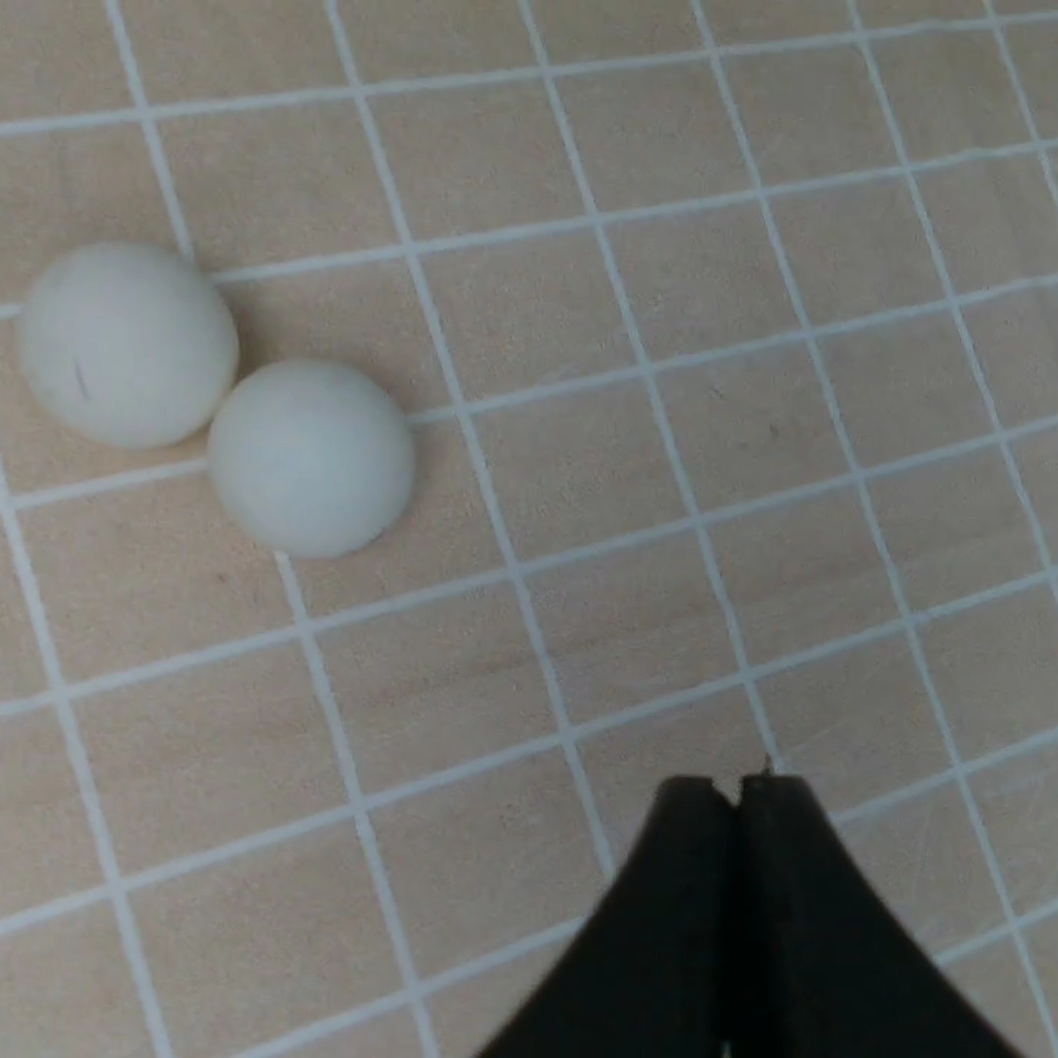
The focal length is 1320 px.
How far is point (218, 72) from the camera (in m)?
0.298
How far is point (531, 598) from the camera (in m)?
0.300
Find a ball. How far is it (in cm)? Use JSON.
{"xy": [127, 325], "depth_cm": 24.4}
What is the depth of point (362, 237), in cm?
30.3
